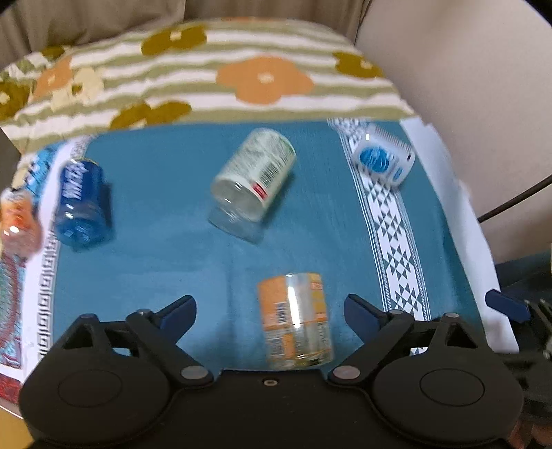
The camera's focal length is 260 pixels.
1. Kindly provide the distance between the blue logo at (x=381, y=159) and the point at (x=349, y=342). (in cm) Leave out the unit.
21.8
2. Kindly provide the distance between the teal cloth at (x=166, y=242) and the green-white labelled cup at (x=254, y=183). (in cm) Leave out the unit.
11.5
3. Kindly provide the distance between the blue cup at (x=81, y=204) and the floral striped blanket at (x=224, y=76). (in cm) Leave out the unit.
62.0
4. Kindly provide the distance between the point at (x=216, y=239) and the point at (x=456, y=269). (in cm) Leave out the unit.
30.6
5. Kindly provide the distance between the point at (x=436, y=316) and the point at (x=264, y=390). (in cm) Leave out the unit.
29.8
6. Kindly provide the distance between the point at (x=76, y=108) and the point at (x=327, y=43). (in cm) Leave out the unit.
95.7
